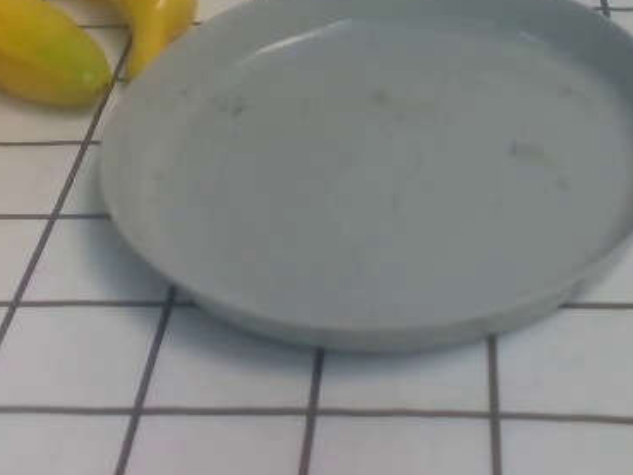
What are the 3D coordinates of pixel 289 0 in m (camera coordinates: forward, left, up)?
(0.407, 0.011, 0.093)

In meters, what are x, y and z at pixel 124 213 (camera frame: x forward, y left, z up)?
(0.332, 0.061, 0.008)

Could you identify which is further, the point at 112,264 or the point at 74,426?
the point at 112,264

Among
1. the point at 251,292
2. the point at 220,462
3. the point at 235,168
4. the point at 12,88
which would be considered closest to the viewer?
the point at 220,462

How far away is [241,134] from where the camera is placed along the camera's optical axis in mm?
371

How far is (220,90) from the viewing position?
39.1cm

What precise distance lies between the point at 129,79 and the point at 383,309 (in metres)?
0.15

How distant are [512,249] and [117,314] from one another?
0.12 metres

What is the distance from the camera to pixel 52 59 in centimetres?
37.5

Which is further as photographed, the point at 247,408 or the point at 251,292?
the point at 251,292

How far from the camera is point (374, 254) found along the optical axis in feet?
1.05

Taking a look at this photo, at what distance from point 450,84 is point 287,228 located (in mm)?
91

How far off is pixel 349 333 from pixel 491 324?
39 mm

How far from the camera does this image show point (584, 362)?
0.930 feet

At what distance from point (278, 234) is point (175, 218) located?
0.04 m

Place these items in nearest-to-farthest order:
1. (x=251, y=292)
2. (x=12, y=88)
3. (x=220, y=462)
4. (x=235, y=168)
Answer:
(x=220, y=462) < (x=251, y=292) < (x=235, y=168) < (x=12, y=88)

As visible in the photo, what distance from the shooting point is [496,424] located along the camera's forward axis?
0.27 meters

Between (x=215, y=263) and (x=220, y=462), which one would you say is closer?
(x=220, y=462)

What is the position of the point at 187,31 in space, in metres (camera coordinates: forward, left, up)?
(0.418, 0.052, 0.083)

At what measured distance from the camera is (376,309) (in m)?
0.30

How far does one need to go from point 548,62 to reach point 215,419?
0.609 feet

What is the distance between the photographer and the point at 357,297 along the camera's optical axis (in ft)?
1.01

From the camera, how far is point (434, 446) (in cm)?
27.0
